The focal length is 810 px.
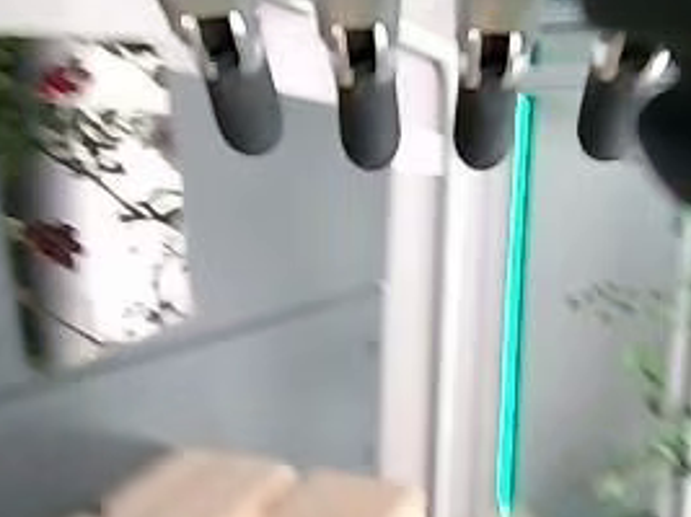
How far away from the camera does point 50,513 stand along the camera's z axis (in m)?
0.36

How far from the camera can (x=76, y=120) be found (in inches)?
15.03

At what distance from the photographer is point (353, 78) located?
185mm

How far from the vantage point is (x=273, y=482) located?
0.43m

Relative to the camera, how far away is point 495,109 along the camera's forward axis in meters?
0.18

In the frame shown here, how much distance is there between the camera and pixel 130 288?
39.9 cm

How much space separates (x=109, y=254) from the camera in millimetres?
390

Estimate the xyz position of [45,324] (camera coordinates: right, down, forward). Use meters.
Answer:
(-0.128, 0.030, 0.359)

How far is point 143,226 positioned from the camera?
1.346ft

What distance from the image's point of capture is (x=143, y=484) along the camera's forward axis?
40.1 cm
